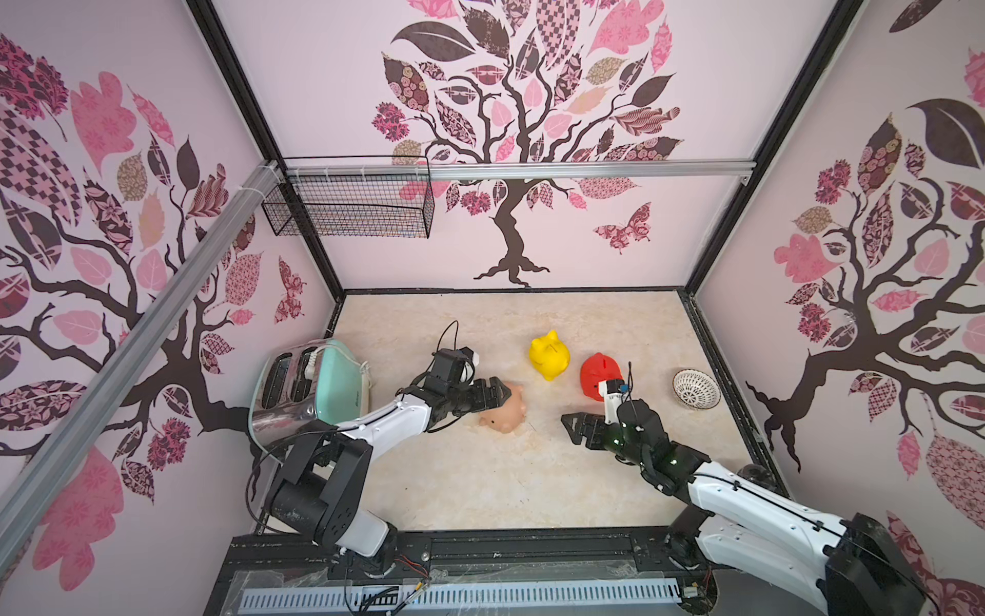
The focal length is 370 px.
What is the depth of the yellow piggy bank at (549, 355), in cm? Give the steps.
Real size ≈ 11.9 cm
Edge pixels: (536, 336), (562, 374)
Size in the image = √((562 - 536)² + (374 - 336)²) = 46 px
Distance = focal length · real size / size in the image = 370 · 11.9 / 46 = 95.7 cm
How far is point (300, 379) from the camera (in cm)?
81.8
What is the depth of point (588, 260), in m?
1.213
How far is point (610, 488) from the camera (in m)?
0.836
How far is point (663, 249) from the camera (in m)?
1.192
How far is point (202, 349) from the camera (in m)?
0.705
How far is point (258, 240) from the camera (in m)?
0.848
